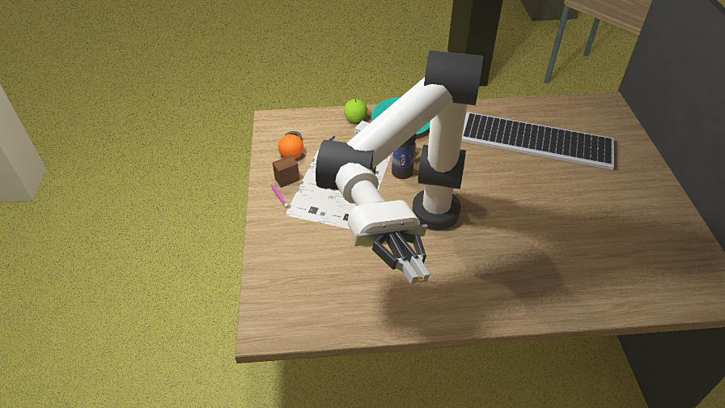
Out of pixel <145, 161> and the keyboard at <539, 140>, closest to the camera is the keyboard at <539, 140>.
The keyboard at <539, 140> and the block at <286, 171> sit about 74cm from each other.
The scene depth at pixel <604, 145> is 166cm.
